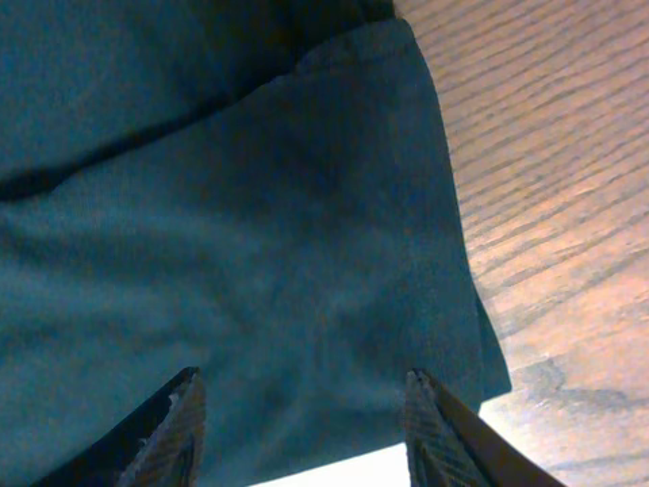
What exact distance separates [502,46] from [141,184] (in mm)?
131

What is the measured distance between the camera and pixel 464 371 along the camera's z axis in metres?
0.17

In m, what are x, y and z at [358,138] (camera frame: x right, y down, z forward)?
(0.011, -0.035, 0.149)

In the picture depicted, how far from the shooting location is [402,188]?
0.15 metres

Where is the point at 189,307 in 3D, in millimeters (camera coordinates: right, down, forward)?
(-49, 24, 159)

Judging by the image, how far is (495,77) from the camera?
0.15 m

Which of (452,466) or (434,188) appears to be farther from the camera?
(434,188)

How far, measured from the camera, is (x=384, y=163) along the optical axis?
0.15 meters

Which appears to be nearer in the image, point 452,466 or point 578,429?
point 452,466

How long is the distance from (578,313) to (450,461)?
128 mm

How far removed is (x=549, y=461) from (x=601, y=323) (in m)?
0.06

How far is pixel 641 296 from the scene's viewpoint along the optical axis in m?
0.17

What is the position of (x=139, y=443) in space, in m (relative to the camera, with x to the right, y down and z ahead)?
(-0.026, 0.029, 0.061)

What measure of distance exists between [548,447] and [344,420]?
86 millimetres

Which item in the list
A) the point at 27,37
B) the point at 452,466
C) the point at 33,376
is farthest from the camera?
the point at 33,376

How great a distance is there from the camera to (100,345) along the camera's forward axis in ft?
0.52

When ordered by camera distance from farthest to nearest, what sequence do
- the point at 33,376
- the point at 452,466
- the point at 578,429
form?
the point at 578,429
the point at 33,376
the point at 452,466

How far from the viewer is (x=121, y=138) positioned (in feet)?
0.48

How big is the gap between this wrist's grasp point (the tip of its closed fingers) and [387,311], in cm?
7.2

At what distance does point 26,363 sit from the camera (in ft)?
0.52

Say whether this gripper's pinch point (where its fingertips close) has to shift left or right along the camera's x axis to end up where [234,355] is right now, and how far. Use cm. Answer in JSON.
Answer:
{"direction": "left", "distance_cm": 2.9}

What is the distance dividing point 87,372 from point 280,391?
7.4 cm

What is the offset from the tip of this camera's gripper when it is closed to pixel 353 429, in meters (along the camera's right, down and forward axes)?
(0.016, 0.037, 0.074)

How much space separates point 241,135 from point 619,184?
136mm

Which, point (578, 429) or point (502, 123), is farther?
point (578, 429)

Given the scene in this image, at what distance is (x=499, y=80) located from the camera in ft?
0.49

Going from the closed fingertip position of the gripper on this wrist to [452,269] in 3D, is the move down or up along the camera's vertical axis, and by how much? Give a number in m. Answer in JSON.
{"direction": "up", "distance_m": 0.025}
